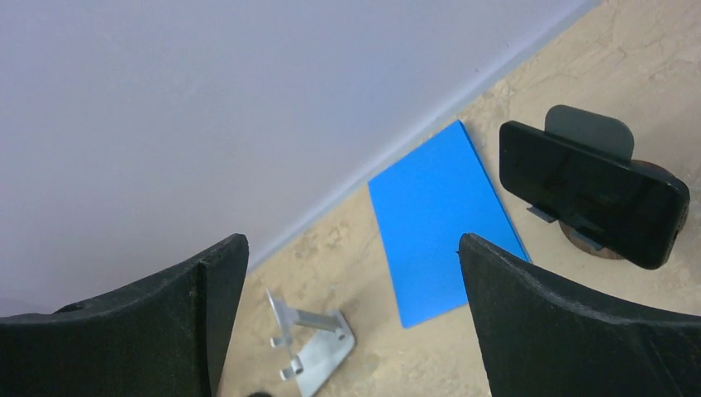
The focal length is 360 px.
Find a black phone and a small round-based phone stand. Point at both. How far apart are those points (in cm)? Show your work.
Black phone: pixel (591, 192), depth: about 25.0 cm
Small round-based phone stand: pixel (588, 132), depth: about 24.4 cm
Difference in the image plane: about 4.1 cm
Depth difference = 25.0 - 24.4 = 0.6 cm
Straight-line distance = sqrt(difference in the image plane^2 + depth difference^2) = sqrt(4.1^2 + 0.6^2) = 4.1 cm
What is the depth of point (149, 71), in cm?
42.4
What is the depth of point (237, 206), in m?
0.615
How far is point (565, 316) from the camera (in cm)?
7.4
